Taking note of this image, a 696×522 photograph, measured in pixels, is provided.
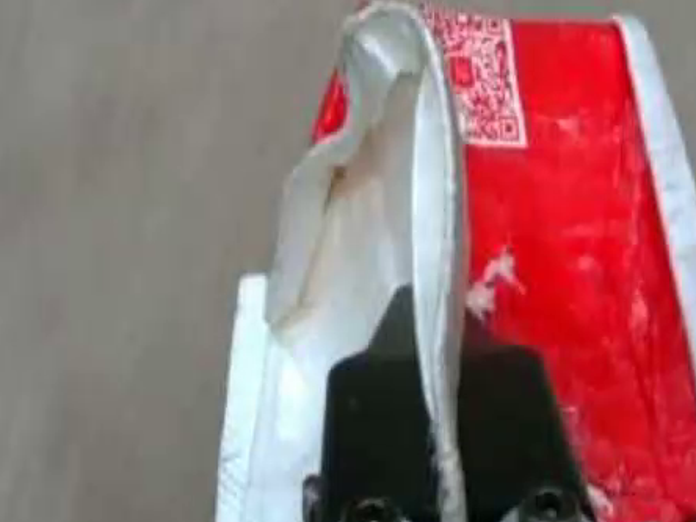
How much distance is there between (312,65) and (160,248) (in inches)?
2.53

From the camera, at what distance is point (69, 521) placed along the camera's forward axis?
18.4 centimetres

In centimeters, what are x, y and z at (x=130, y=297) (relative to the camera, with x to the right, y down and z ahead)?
(-5.8, 0.7, 20.9)

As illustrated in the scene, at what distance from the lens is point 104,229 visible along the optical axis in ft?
0.721

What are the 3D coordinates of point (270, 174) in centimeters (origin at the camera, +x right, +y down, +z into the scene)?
(-2.2, -1.9, 22.4)

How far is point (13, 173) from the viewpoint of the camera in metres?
0.231

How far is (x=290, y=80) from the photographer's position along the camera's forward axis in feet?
0.782

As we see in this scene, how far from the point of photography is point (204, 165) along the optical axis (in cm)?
22.7

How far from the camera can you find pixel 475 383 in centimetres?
11.6

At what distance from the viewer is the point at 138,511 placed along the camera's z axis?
0.184m

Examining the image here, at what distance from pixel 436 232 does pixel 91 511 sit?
0.108 meters

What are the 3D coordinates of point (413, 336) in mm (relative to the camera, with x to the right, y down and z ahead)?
(10, 9, 123)

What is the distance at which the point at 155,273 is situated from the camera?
0.212 m

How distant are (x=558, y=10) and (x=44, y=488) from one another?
18.1cm

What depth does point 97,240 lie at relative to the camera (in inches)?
8.59

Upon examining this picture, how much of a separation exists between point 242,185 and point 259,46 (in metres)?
0.042
